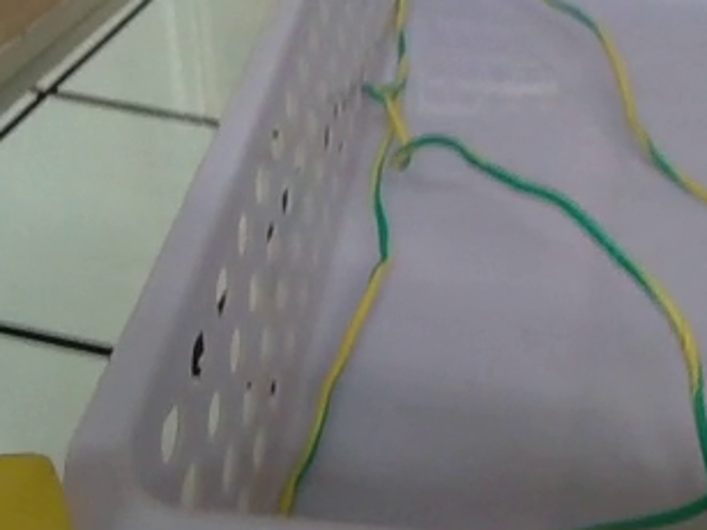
How far is the lilac perforated plastic basket at pixel column 265, row 303 from me, looking through this camera in cm? No need to be exact. Answer in a sentence. The camera is 20 cm from the lilac perforated plastic basket at pixel column 265, row 303.
Which is the more faraway one, the point at column 160, row 70 or the point at column 645, row 277? Answer in a sentence. The point at column 160, row 70 is more distant.
I need to know which of the point at column 341, row 519 and the point at column 491, row 104 is farther from the camera. Answer in a sentence. The point at column 491, row 104 is the farther one.
Judging from the image, how far is the lilac perforated plastic basket at pixel column 265, row 303 from the point at column 160, row 70 in cm? No need to be exact. Answer in a sentence. It's about 18 cm.
